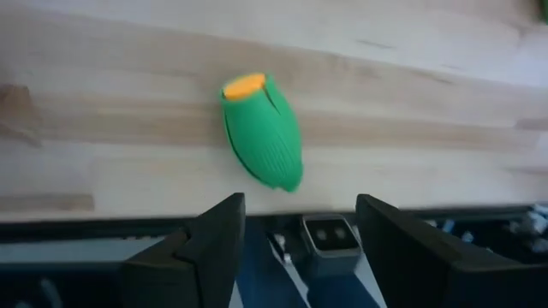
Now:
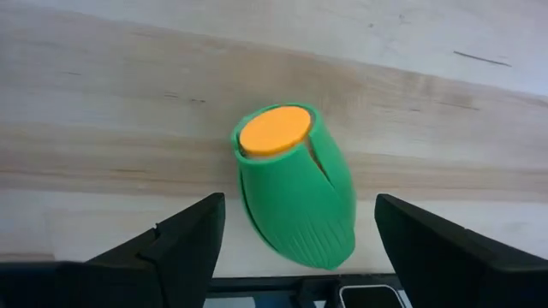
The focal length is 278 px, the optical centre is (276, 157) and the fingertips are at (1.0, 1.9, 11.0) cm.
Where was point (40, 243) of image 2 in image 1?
[84, 186]
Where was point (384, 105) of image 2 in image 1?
[316, 76]
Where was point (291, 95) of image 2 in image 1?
[255, 69]
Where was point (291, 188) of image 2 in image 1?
[255, 118]
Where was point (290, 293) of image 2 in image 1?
[265, 228]
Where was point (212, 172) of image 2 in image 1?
[205, 127]
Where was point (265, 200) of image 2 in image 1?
[241, 128]
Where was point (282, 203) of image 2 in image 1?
[251, 129]
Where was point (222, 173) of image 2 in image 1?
[211, 127]
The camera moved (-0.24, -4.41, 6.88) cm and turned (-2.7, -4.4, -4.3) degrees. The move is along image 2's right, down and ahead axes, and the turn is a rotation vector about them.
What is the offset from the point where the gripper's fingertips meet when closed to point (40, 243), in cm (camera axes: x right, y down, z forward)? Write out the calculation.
Same point in image 1: (84, 186)
Lens distortion: small
Without the rotation = (84, 186) rotated by (2.7, 4.4, 4.3) degrees = (113, 159)
Shift in y = 159 - 243 = -84 px
Pixels from centre = 159 - 157 = 2 px
Depth = (focal length · move down - pixels from centre · move ahead) / shift = (278 · (-4.41) - 2 · 6.88) / (-84) = (-1225.98 - 13.76) / (-84) = -1239.74 / (-84) = 14.8 cm
Right of the camera ≈ -12.7 cm
Down from the camera ≈ 4.7 cm
Offset = (right, down, depth) - fingertips = (-12.7, 4.7, 14.8) - (1.0, 1.9, 11.0) = (-13.7, 2.8, 3.8) cm
Would the fingertips close on that exact spot? no
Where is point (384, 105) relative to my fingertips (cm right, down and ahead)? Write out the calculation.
Same point in image 1: (316, 76)
Lens distortion: small
Without the rotation = (316, 76) rotated by (2.7, 4.4, 4.3) degrees = (346, 64)
Shift in y = 64 - 105 = -41 px
Pixels from centre = 64 - 157 = -93 px
Depth = (focal length · move down - pixels from centre · move ahead) / shift = (278 · (-4.41) - (-93) · 6.88) / (-41) = (-1225.98 - (-639.84)) / (-41) = -586.14 / (-41) = 14.3 cm
Right of the camera = (x - centre x) · depth / focal length = (384 - 276) · 14.3 / 278 = 5.6 cm
Down from the camera = (y - centre y) · depth / focal length = (105 - 157) · 14.3 / 278 = -2.7 cm
Offset = (right, down, depth) - fingertips = (5.6, -2.7, 14.3) - (1.0, 1.9, 11.0) = (4.6, -4.6, 3.3) cm
Would the fingertips close on that exact spot? no
